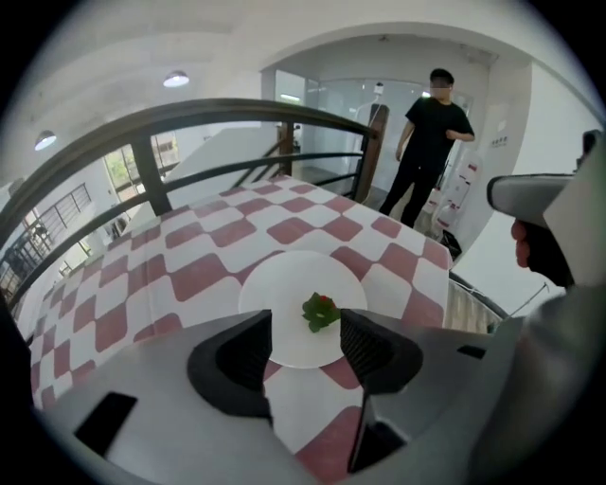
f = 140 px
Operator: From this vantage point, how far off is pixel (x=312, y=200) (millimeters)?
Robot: Around 383 mm
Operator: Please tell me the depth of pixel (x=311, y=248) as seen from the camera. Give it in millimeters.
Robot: Around 240 mm
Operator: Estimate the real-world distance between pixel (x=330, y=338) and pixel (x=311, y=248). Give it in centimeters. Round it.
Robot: Around 14 cm
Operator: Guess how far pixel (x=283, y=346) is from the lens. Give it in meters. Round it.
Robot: Around 0.12 m
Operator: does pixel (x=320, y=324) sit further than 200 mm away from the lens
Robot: No
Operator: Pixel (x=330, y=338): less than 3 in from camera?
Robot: No
